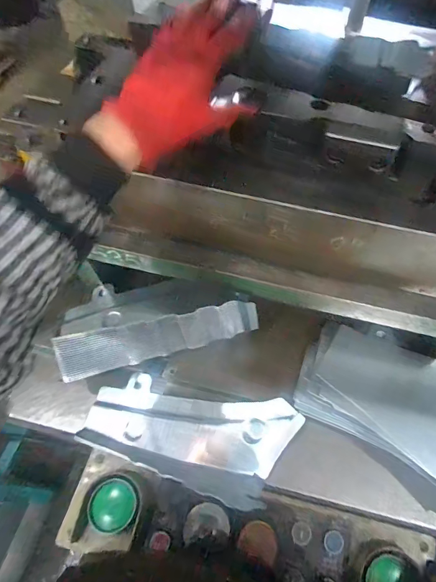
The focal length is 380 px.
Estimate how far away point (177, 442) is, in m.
0.555
